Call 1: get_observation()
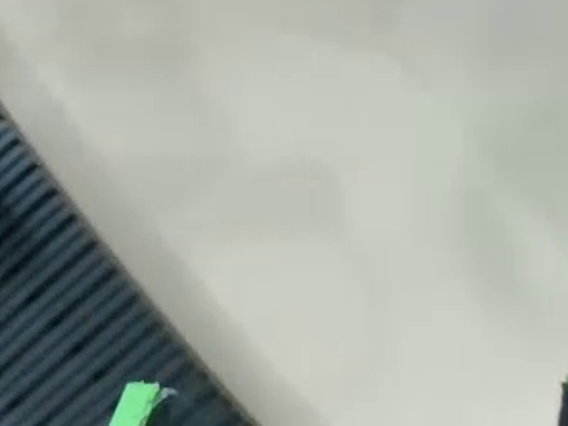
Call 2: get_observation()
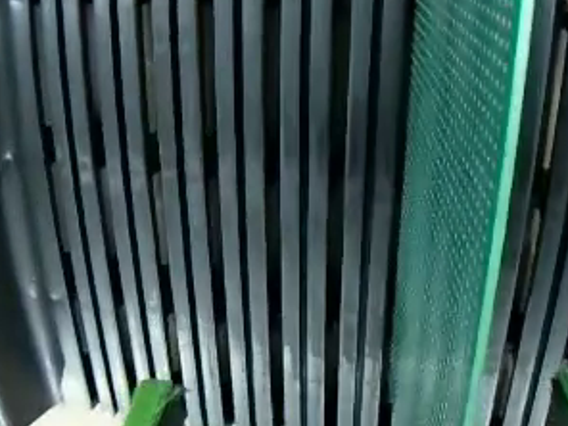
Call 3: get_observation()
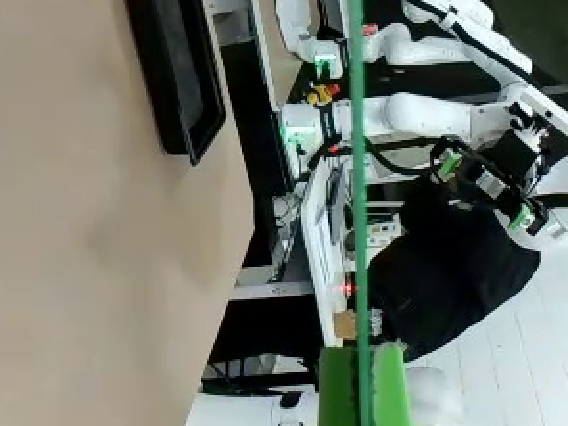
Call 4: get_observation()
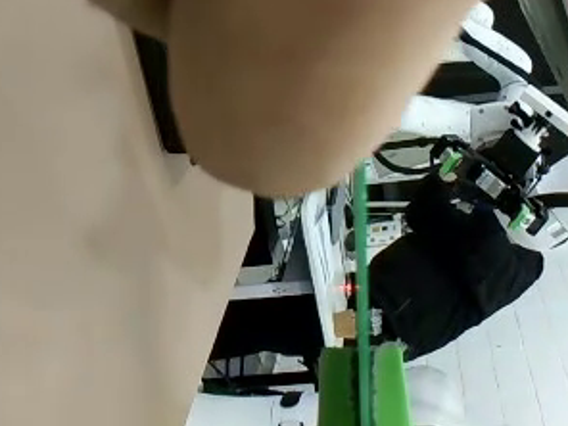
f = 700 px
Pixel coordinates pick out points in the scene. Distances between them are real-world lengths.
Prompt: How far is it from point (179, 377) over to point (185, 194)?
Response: That's roughly 0.182 m.

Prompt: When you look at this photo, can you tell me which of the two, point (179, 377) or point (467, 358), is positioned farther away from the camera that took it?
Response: Point (467, 358) sits farther back.

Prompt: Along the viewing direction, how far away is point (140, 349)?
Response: It's 0.551 m away.

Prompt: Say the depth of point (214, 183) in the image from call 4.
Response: Depth: 0.785 m.

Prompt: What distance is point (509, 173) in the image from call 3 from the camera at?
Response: About 0.796 m.

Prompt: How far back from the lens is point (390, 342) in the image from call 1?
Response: About 0.337 m.

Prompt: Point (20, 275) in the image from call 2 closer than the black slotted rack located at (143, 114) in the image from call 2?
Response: no

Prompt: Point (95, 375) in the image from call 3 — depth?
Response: Roughly 0.470 m.

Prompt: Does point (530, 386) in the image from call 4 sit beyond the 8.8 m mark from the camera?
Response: no

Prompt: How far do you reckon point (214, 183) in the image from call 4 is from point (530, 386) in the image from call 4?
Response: Roughly 3.475 m in a straight line.

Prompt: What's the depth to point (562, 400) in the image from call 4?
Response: Point (562, 400) in the image from call 4 sits about 3.579 m away.

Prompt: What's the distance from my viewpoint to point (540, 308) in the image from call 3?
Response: Roughly 4.381 m.

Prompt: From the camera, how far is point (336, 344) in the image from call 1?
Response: About 0.336 m from the camera.

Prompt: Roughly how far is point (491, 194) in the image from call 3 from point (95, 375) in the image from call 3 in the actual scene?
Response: About 0.507 m, straight-line.

